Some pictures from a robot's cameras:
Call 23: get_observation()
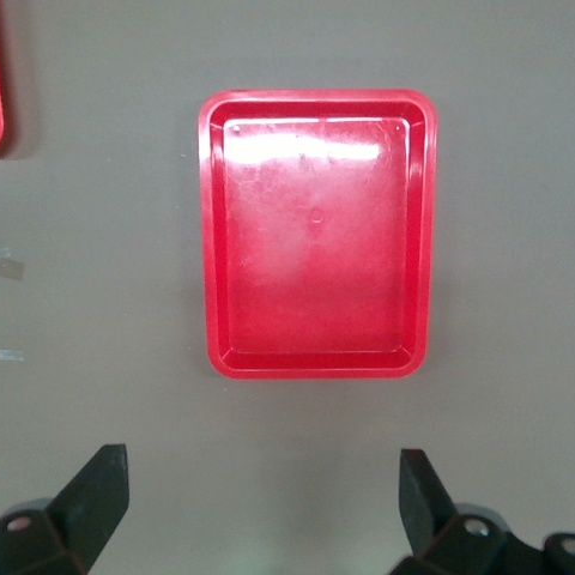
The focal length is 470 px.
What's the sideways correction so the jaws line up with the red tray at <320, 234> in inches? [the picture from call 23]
My estimate is 1.6 in right.
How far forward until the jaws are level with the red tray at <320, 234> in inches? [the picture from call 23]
16.2 in in the pointing direction.
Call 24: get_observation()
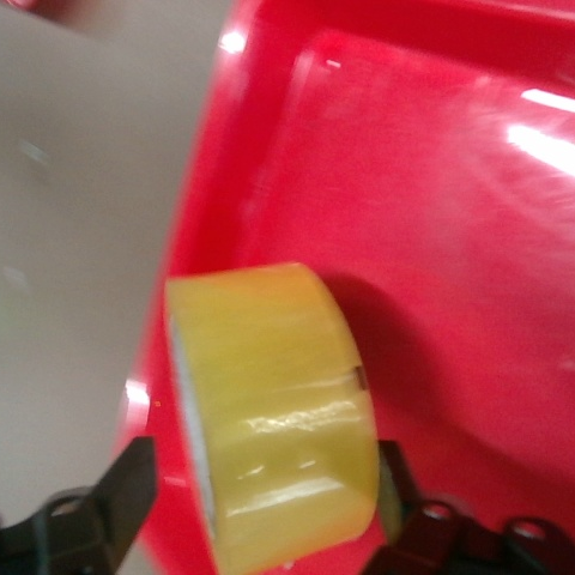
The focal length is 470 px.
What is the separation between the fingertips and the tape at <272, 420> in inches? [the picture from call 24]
2.0 in away.
